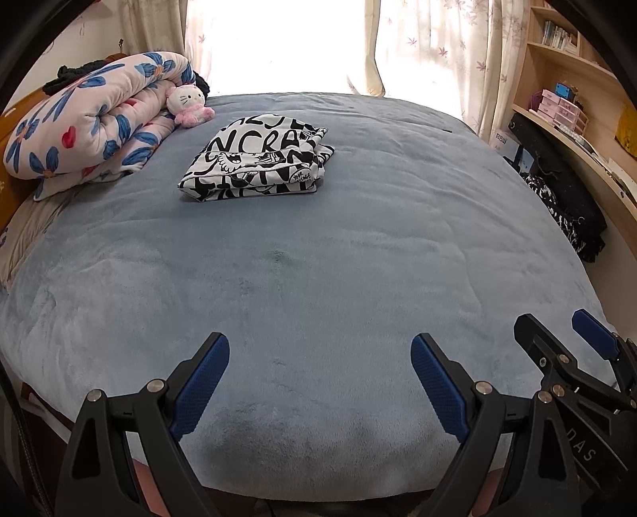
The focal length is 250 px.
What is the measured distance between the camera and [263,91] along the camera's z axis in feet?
3.50

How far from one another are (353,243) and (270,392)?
0.773 ft

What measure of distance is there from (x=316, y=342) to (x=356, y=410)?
8.8 centimetres

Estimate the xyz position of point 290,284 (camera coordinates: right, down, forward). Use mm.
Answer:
(-34, 20, 312)

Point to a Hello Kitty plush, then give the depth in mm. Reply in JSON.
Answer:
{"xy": [187, 105], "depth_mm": 675}

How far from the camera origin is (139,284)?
0.30 meters

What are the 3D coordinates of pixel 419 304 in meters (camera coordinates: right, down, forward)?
(0.131, 0.045, 0.295)

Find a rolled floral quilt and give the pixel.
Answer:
(87, 123)

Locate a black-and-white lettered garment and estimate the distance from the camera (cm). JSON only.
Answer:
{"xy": [256, 159], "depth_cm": 46.4}

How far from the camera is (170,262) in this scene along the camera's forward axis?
329 mm

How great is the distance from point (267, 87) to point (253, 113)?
48.9cm

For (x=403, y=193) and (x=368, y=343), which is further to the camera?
(x=403, y=193)

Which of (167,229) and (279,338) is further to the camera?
(167,229)

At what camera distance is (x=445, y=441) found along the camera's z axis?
0.624ft

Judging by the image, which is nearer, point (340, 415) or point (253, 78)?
point (340, 415)

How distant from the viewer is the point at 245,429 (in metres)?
0.20

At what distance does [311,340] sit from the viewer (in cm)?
26.6

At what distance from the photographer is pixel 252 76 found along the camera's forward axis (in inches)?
38.52

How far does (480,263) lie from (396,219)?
0.543 feet

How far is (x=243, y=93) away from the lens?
105.3cm

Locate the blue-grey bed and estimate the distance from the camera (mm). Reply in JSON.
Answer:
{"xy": [319, 278], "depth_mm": 318}
